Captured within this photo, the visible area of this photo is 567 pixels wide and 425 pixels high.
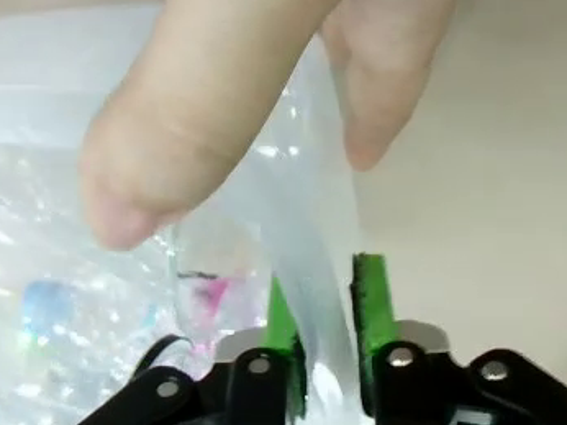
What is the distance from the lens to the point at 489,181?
0.33 metres

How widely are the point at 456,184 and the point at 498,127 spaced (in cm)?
4.6

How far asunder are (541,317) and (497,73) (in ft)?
0.63

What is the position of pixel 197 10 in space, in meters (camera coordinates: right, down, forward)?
(-0.017, -0.038, 0.108)

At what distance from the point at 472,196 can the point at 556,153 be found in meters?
0.06

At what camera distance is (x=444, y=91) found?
0.971 ft

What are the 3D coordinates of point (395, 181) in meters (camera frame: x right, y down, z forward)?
(0.065, -0.018, 0.344)

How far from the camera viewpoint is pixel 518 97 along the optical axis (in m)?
0.29

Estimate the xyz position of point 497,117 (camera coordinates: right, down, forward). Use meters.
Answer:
(0.113, -0.049, 0.298)

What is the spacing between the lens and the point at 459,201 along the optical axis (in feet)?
1.12

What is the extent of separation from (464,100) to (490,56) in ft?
0.10

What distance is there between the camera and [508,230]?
0.34m

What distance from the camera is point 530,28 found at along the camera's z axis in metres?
0.26

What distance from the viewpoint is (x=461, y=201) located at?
34.0 cm

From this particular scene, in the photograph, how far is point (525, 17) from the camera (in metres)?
0.26

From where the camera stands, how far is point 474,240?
35.7 centimetres

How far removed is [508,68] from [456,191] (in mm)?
85
